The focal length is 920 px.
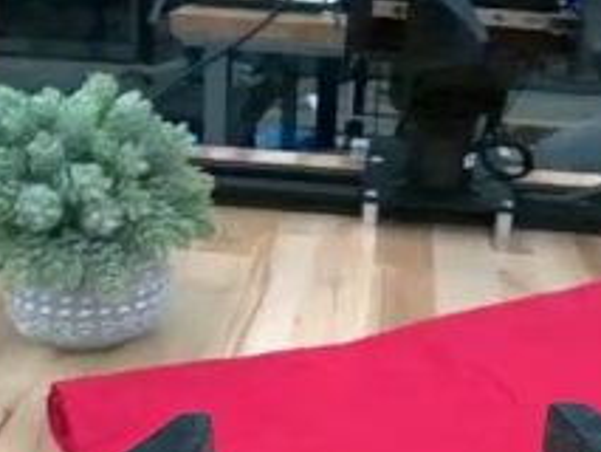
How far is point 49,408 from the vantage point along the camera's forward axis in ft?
1.397

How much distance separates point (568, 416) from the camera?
102mm

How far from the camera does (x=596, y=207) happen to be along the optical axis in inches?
29.10

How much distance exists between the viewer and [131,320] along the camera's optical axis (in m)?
0.500

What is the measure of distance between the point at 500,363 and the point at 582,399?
0.163 feet

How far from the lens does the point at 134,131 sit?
0.484 metres

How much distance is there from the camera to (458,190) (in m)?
0.749

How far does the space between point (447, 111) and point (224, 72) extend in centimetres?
140.3

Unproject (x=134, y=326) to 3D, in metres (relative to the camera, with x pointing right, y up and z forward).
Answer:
(-0.093, -0.056, 0.506)

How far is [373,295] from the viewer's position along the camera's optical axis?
23.76 inches

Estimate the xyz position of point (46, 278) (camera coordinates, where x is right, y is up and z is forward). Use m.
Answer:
(-0.127, -0.026, 0.454)

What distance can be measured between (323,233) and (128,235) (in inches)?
10.54

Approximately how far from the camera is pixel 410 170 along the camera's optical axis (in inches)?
29.99

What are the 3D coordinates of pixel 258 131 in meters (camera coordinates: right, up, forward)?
(-0.113, 0.246, 2.439)

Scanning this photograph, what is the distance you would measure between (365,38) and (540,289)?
208 millimetres

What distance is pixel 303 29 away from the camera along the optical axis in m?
1.962
